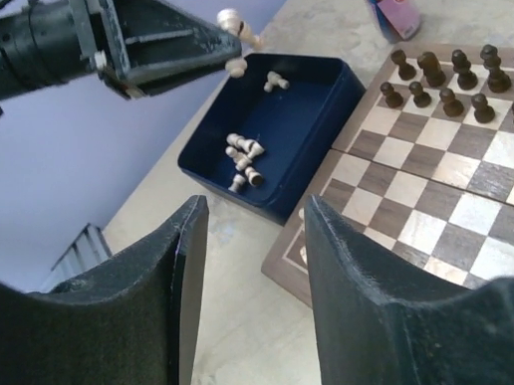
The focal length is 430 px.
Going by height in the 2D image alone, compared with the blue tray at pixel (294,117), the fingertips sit lower.
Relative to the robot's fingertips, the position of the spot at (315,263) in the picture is lower.
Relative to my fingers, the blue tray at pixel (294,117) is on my right.
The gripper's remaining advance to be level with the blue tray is 29.8 cm.
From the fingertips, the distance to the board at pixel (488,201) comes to 24.7 cm.
